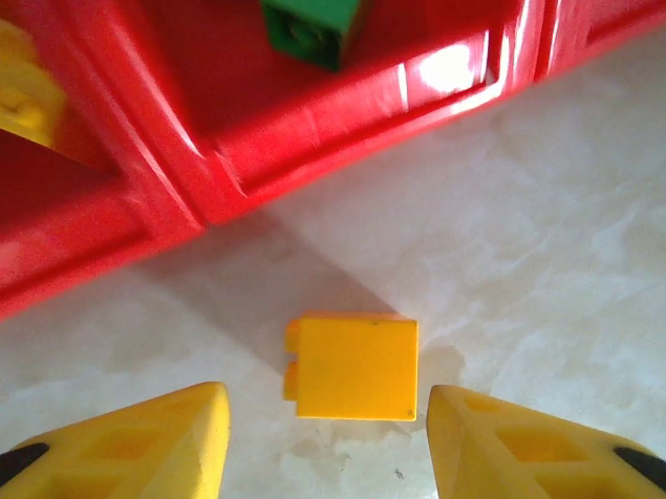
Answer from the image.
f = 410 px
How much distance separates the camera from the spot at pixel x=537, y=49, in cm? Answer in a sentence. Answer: The camera sees the spot at pixel x=537, y=49 at a depth of 13.1 centimeters.
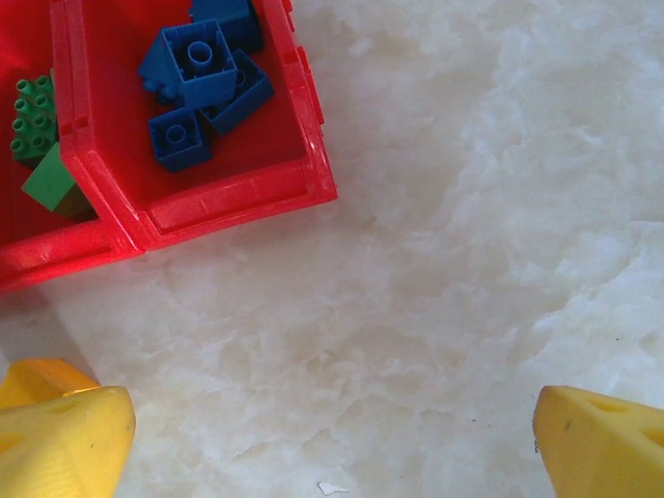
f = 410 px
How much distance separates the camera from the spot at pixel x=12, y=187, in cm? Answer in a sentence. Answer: The camera sees the spot at pixel x=12, y=187 at a depth of 29.3 centimeters.
